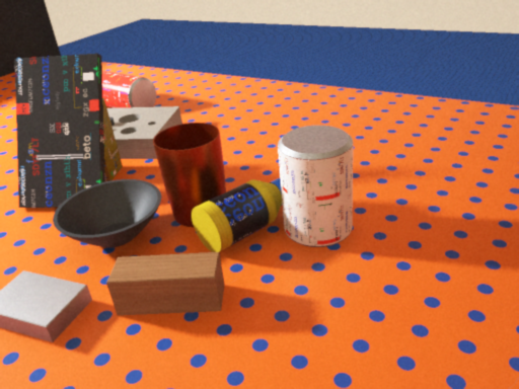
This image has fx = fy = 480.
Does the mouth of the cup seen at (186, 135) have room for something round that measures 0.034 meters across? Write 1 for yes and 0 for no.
1
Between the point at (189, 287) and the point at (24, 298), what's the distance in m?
0.158
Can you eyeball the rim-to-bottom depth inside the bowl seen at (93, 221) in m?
0.038
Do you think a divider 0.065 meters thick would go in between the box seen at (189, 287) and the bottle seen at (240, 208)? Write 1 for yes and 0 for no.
0
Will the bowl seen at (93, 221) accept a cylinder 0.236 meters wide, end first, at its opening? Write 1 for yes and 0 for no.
0
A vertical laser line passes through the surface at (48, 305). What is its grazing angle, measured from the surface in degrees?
90
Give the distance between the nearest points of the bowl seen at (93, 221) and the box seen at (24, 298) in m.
0.044
